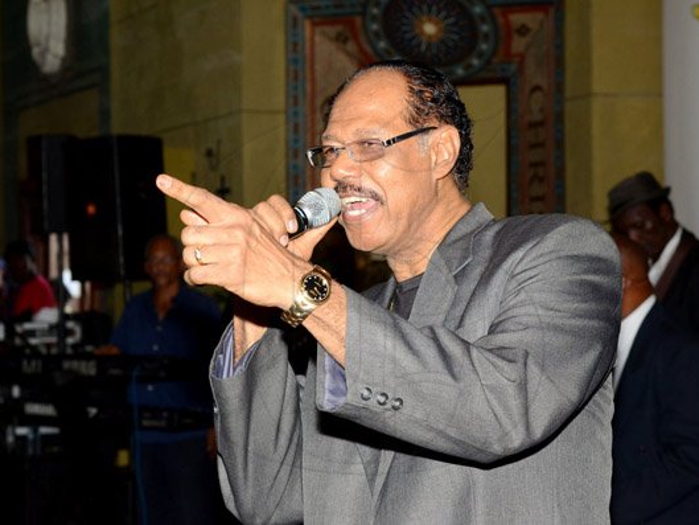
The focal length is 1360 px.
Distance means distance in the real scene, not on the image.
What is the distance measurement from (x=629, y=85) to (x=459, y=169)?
574 cm

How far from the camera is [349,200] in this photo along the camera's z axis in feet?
6.08

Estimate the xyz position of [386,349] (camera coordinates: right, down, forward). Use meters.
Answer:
(0.04, 0.10, 1.60)

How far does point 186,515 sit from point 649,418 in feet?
8.15

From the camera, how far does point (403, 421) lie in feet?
5.25

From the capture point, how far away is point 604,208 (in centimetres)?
743

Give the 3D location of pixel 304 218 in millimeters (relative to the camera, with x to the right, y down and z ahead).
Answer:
(-55, -54, 1678)

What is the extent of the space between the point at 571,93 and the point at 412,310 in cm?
613

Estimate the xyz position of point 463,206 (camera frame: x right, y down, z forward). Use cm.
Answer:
(17, -8, 205)

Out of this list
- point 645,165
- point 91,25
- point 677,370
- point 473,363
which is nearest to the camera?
point 473,363

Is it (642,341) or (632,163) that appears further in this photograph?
(632,163)

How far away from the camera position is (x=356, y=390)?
1.60 m

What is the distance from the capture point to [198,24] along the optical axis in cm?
892

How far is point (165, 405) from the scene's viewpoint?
18.0 feet

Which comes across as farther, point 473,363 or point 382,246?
point 382,246

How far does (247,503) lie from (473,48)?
6.48 m

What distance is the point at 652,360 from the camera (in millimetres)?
3381

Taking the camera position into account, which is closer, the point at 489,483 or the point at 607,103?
the point at 489,483

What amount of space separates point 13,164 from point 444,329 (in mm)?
13146

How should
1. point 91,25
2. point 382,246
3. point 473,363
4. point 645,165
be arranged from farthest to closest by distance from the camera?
point 91,25, point 645,165, point 382,246, point 473,363

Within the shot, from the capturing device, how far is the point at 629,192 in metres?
5.83

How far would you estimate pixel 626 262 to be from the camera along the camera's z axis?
3.69 m

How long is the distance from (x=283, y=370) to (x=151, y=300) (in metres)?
4.13
